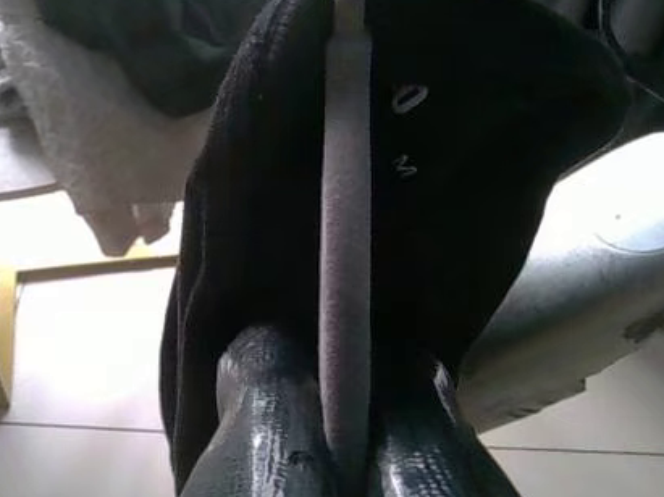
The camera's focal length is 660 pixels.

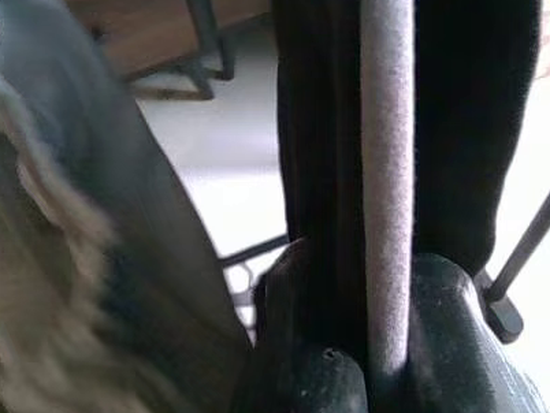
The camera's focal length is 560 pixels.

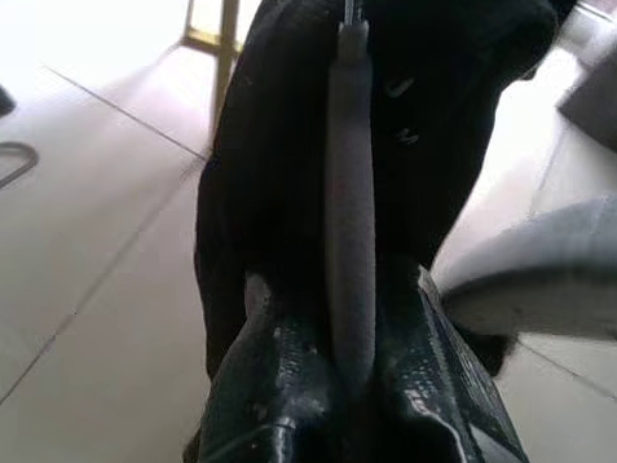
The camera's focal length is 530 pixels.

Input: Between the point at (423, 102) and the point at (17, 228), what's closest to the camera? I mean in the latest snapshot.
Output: the point at (423, 102)
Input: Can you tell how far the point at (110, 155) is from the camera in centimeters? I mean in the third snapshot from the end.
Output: 55.7 centimetres
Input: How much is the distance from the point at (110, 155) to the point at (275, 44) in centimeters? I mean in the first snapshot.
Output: 51.0 centimetres
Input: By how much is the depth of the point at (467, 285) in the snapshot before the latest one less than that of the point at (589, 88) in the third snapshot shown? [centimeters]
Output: 94.8 centimetres
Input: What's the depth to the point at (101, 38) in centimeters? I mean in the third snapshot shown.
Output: 100.3 centimetres
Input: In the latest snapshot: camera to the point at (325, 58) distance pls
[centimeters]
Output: 7.5 centimetres
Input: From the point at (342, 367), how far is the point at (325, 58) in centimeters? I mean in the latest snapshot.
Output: 4.3 centimetres
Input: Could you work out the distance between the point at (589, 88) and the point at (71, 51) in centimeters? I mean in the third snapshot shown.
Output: 101.3 centimetres
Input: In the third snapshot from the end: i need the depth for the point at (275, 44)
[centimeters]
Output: 8.6 centimetres
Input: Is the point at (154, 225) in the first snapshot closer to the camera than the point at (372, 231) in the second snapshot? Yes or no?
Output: no
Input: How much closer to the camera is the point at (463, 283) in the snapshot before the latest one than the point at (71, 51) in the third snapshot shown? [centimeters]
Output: 90.7 centimetres
